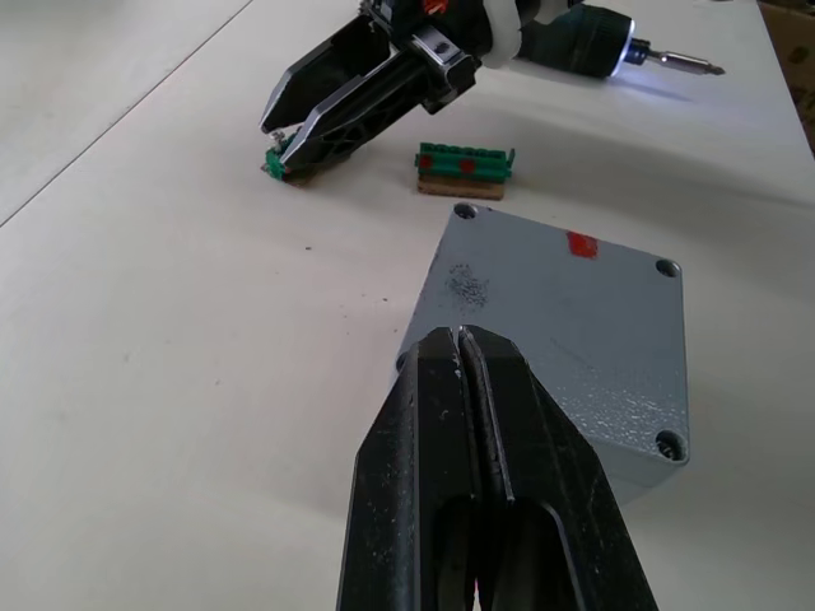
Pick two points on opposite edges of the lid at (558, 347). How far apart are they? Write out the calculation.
Physical span ≈ 7.8 cm
Edge pixels: (419, 296), (688, 396)
Span in the image = sqrt((688 - 419)^2 + (396 - 296)^2) = 287 px
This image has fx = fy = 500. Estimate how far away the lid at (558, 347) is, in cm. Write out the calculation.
Distance from the camera = focal length * physical span / span in the image = 500 * 7.8 / 287 = 13.6 cm
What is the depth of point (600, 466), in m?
0.063
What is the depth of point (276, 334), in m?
0.198
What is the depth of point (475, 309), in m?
0.146
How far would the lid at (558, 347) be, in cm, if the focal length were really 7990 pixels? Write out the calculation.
Distance from the camera = focal length * physical span / span in the image = 7990 * 7.8 / 287 = 217.1 cm
